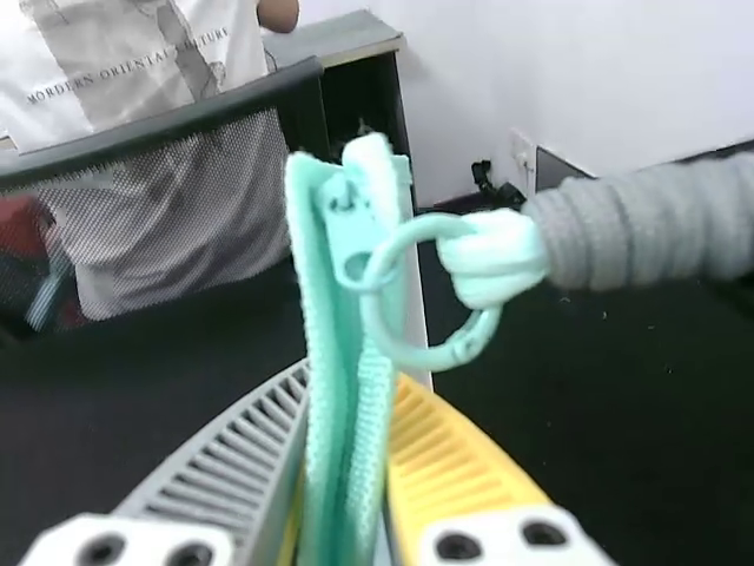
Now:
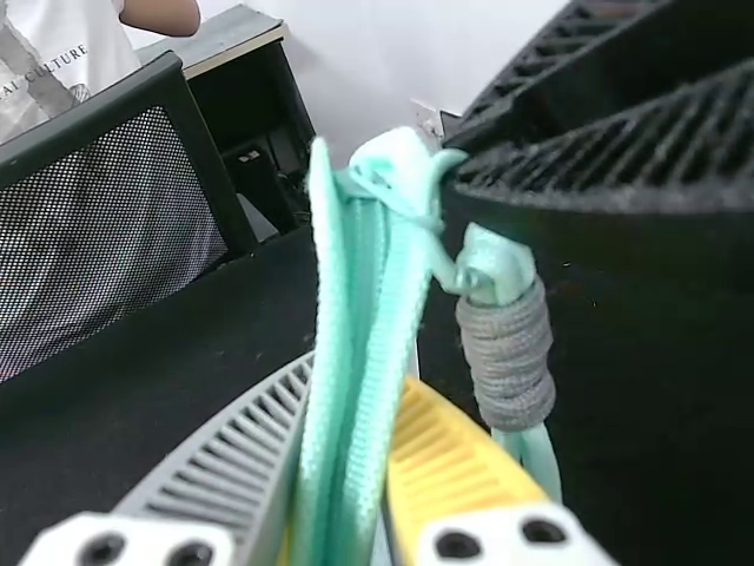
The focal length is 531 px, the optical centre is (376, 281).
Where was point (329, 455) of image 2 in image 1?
moved
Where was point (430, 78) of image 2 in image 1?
[534, 112]
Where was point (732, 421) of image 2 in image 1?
out of view
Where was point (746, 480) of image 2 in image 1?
out of view
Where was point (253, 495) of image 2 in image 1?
on the gripper
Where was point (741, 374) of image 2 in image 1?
out of view
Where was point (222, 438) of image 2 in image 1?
on the gripper
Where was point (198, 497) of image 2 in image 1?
on the gripper
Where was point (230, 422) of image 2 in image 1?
on the gripper
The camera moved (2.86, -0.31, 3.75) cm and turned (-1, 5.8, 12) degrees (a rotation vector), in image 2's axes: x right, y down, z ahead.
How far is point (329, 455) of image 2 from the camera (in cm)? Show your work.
Same point in image 1: it moved, so can't triangulate
Depth: about 10.1 cm
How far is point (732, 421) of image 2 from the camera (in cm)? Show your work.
Same point in image 1: out of view, so can't triangulate
Depth: about 25.6 cm
